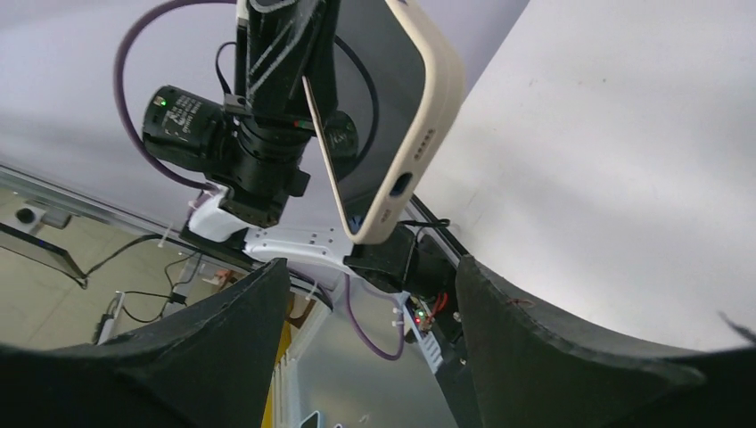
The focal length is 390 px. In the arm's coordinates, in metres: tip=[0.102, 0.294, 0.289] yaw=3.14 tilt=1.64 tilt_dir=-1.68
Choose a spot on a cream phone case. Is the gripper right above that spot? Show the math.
Cream phone case: at (442, 98)
Where the gripper would land: (715, 411)
Gap right in the picture: about 0.067 m (as if seen from straight overhead; perspective puts the point's pixel left of the landing spot)
Gap up in the picture: about -0.003 m
Picture right, in the arm's axes = (cos(yaw), sin(yaw)) = (cos(3.14), sin(3.14)) = (-1.000, 0.002)
Picture up, in the arm's axes = (-sin(yaw), cos(yaw)) = (-0.002, -1.000)
Move = gap right * picture right + gap up * picture up = 0.067 * (-1.000, 0.002) + (-0.003) * (-0.002, -1.000) = (-0.067, 0.003) m
Target = tip + move = (0.102, 0.294) + (-0.067, 0.003) = (0.035, 0.297) m
Distance to move = sqrt((-0.067)^2 + 0.003^2) = 0.067 m
Lined up (within 0.02 m)? 0.067 >= 0.02, so no
